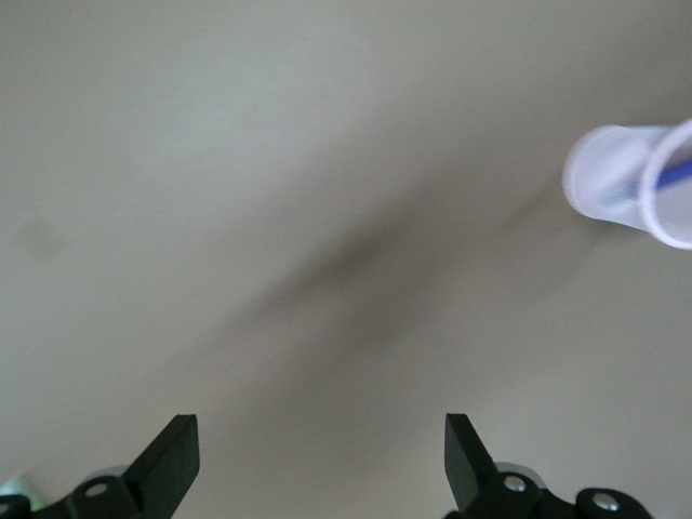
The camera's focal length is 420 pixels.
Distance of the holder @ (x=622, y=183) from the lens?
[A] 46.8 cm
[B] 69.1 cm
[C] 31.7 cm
[C] 31.7 cm
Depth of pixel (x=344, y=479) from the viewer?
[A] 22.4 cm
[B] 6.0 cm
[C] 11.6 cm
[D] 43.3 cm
[D] 43.3 cm
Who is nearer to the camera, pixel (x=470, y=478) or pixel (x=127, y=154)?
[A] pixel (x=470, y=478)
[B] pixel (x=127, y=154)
[A] pixel (x=470, y=478)
